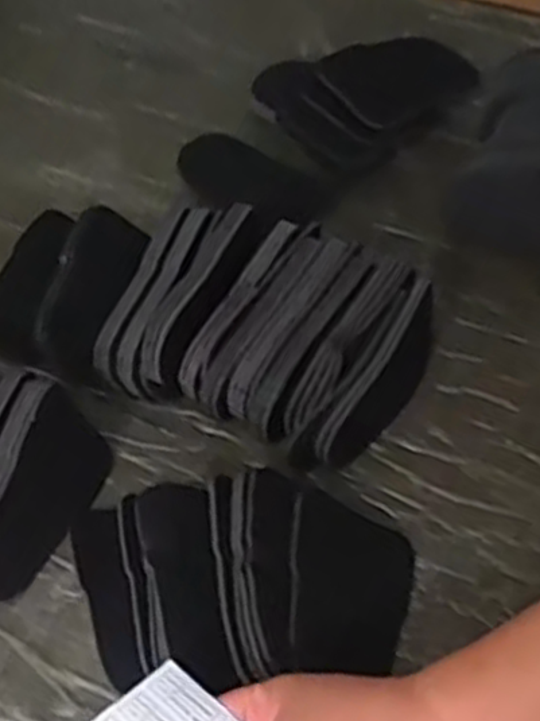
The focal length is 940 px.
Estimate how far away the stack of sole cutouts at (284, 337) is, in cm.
64.3
